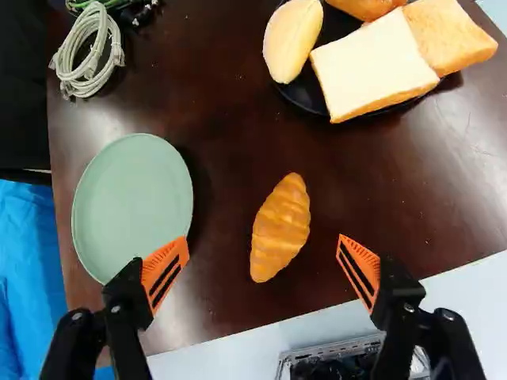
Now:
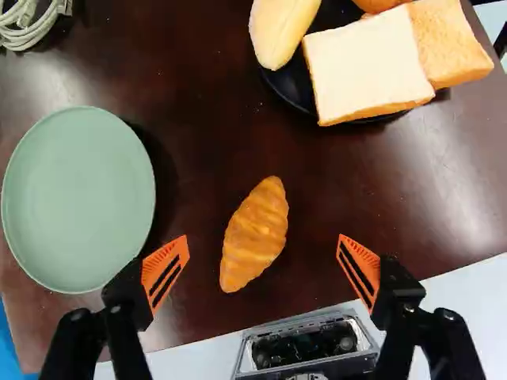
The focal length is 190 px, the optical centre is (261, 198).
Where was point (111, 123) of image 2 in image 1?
[158, 145]
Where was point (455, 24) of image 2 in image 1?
[453, 15]
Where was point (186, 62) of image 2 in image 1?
[214, 90]
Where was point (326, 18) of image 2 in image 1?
[329, 33]
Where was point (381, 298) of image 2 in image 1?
on the gripper
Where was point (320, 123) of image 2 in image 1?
[332, 120]
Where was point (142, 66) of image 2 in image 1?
[181, 98]
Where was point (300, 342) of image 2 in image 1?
[344, 367]
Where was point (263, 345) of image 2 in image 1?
[302, 368]
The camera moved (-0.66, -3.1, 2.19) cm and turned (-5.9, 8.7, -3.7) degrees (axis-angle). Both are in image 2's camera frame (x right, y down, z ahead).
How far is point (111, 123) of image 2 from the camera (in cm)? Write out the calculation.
Match in image 1: (158, 145)
Lens distortion: small
With the camera's turn undone = (158, 145) rotated by (5.9, -8.7, 3.7) degrees = (117, 108)
Parallax in y = 108 - 123 = -15 px
Pixels from centre = 108 - 198 = -90 px
Depth = (focal length * move down - pixels from centre * move ahead) / parallax = (190 * (-3.1) - (-90) * 2.19) / (-15) = (-589 - (-197.1)) / (-15) = -391.9 / (-15) = 26.1 cm
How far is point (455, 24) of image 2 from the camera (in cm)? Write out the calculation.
Match in image 1: (453, 15)
Lens distortion: too large to triangulate
Estimated depth ~ 19.3 cm
